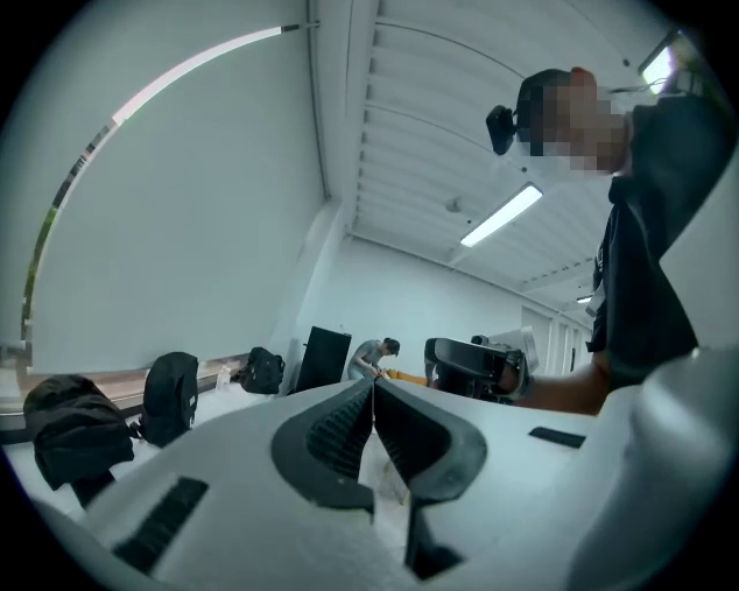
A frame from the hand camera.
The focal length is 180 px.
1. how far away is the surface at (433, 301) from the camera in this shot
approximately 3.07 meters
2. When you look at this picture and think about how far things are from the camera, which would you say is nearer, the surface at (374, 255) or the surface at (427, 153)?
the surface at (427, 153)
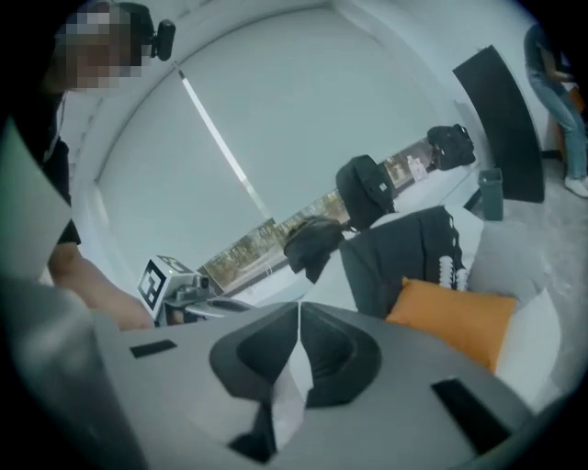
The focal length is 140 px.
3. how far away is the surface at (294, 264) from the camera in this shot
approximately 0.76 meters
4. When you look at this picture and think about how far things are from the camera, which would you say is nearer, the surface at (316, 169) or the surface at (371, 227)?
the surface at (371, 227)
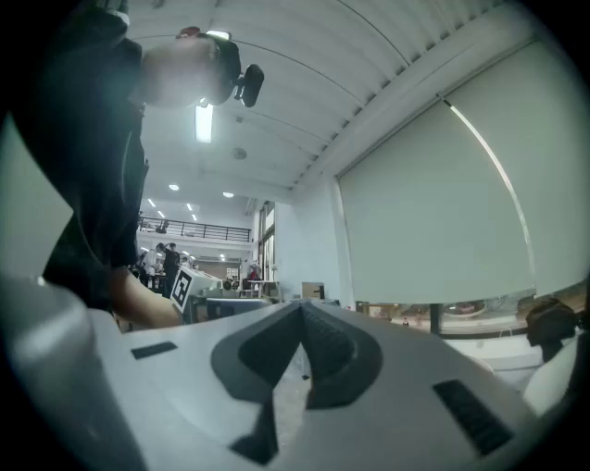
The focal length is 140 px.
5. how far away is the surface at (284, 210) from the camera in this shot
approximately 3.39 meters
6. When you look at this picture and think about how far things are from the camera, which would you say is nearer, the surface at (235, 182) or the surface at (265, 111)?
the surface at (265, 111)
